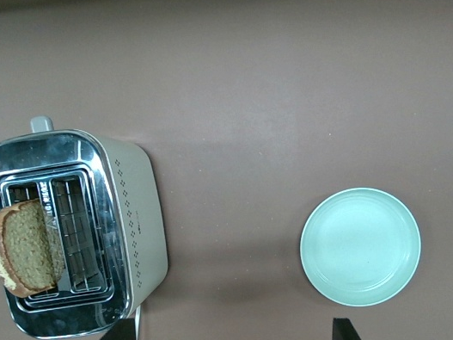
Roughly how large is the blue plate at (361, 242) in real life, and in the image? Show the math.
Physical size ≈ 19.7 cm
Opposite edges: (304, 266), (417, 228)
Apparent size = √((417 − 304)² + (266 − 228)²) = 119 px
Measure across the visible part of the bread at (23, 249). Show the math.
Physical size ≈ 10.0 cm
Opposite edges: (7, 207), (40, 291)
Apparent size = √((40 − 7)² + (291 − 207)²) = 90 px
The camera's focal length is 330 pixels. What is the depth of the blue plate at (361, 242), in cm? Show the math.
Depth = focal length × physical size ÷ apparent size = 330 × 19.7 ÷ 119 = 54.6 cm
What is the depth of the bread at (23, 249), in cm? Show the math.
Depth = focal length × physical size ÷ apparent size = 330 × 10.0 ÷ 90 = 36.7 cm
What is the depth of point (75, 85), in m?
0.56
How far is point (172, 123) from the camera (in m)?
0.56
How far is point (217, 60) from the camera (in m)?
0.55
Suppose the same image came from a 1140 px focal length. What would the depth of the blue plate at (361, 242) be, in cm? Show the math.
Depth = focal length × physical size ÷ apparent size = 1140 × 19.7 ÷ 119 = 188.7 cm
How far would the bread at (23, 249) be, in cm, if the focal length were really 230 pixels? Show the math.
Depth = focal length × physical size ÷ apparent size = 230 × 10.0 ÷ 90 = 25.6 cm
